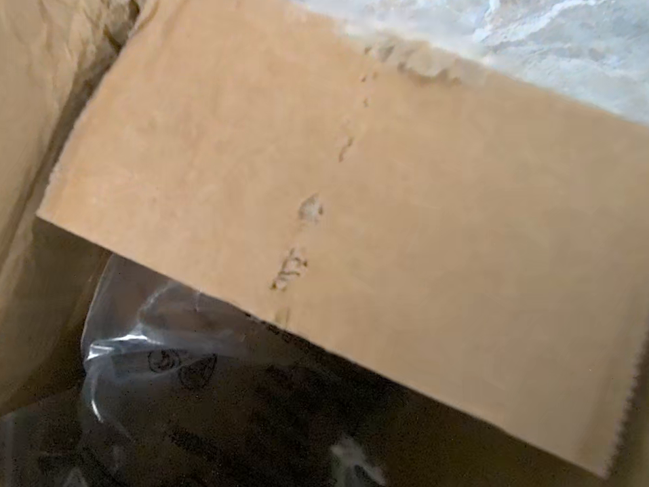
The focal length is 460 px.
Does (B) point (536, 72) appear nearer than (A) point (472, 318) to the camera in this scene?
No

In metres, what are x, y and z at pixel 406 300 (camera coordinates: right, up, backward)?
(0.014, -0.011, -0.098)

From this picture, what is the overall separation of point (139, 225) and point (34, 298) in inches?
1.65

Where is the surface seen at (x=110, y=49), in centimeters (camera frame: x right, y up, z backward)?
(-5.2, 4.5, -10.2)

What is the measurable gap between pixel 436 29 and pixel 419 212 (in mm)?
265

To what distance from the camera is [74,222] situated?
0.282ft

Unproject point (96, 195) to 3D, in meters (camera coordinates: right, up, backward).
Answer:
(-0.048, 0.009, -0.088)

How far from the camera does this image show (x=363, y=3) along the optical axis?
326mm

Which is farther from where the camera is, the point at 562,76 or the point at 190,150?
the point at 562,76

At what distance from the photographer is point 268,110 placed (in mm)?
98

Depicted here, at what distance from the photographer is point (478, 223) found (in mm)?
103

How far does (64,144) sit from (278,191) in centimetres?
5.3

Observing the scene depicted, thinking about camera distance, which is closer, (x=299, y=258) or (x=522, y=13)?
(x=299, y=258)

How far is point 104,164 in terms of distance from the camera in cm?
9.0

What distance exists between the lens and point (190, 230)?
90 mm

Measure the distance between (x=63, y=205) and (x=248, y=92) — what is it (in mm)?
46

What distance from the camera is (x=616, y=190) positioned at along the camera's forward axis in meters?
0.110

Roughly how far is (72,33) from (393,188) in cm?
8.0

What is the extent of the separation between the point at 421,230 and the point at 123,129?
0.216 ft

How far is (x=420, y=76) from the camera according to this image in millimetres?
105

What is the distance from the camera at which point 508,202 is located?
0.105 meters
